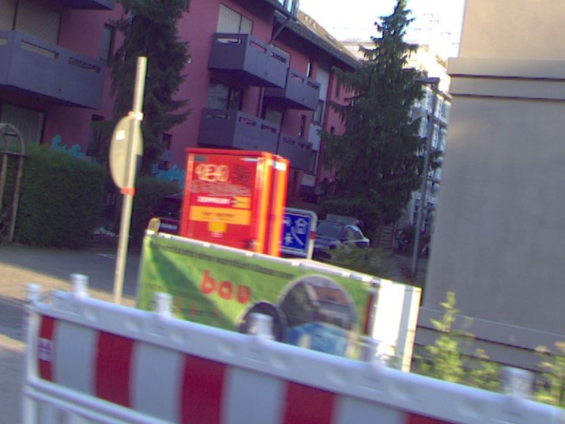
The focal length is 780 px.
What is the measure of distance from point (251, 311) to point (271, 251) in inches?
31.3

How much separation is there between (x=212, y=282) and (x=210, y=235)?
1.71ft

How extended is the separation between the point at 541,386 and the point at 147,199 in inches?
513

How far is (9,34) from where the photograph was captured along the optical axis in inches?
737

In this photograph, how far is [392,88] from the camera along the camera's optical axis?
124ft

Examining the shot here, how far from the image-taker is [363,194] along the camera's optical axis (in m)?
36.8

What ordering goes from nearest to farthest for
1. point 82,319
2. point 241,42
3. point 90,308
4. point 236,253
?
point 236,253, point 82,319, point 90,308, point 241,42

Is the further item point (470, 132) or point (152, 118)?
point (152, 118)

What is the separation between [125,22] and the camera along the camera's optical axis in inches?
900

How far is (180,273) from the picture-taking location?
234 inches

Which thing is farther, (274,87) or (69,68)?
(274,87)

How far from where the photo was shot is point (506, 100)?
899 centimetres

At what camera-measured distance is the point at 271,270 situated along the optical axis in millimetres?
5463

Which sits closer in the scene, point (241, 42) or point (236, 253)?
point (236, 253)

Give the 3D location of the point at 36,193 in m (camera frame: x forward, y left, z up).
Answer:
(15.99, 5.14, 0.37)

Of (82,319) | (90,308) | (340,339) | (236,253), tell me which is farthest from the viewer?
(90,308)

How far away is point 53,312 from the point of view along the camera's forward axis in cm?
911

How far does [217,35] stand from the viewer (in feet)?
95.5

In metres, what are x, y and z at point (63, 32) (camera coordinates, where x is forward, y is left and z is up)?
(22.26, 6.38, 5.00)

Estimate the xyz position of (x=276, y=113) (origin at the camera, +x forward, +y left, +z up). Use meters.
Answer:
(37.10, 0.35, 4.53)

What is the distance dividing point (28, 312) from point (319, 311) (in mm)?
4737

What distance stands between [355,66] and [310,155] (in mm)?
9262

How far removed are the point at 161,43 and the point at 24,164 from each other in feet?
22.8
